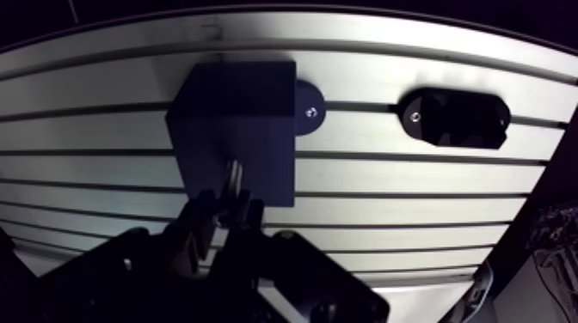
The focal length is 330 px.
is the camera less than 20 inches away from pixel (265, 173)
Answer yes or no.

yes

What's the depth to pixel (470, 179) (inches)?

11.5 inches

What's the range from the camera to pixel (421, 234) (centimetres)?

35.6 centimetres

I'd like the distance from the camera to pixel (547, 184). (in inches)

61.6 inches

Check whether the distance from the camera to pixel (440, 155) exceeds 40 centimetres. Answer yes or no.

no

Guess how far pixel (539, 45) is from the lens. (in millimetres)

193 millimetres

